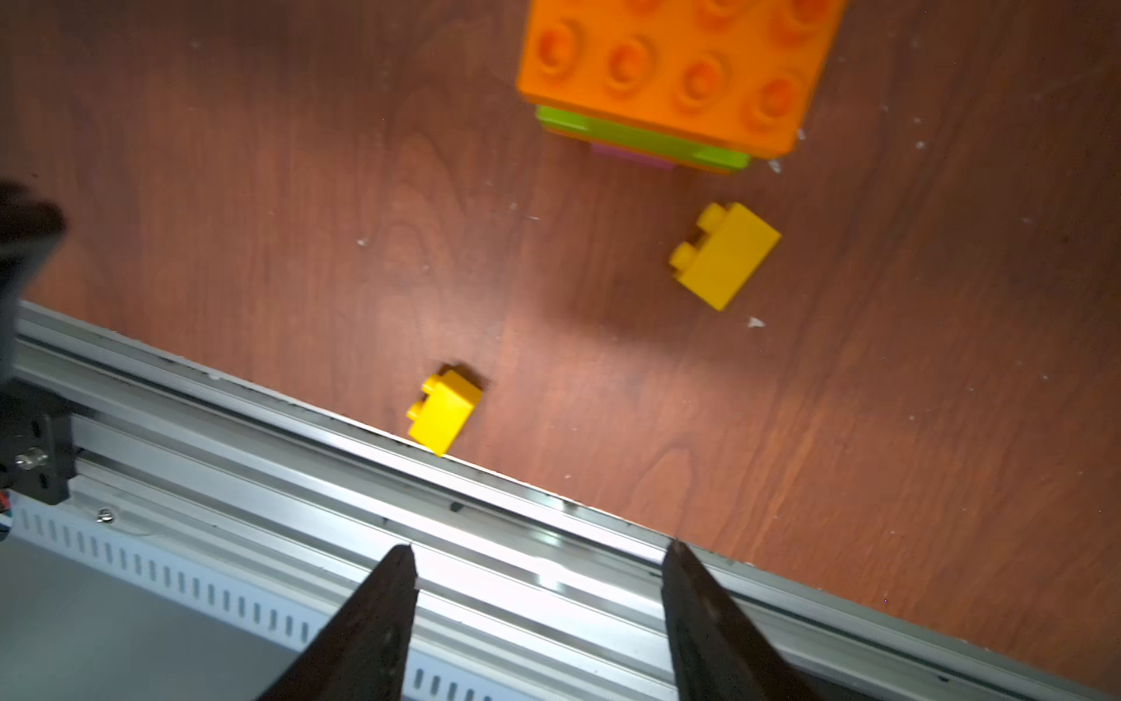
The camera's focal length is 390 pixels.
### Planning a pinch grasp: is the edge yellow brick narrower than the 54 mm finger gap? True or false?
true

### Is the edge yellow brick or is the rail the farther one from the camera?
rail

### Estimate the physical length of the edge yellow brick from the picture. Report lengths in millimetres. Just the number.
36

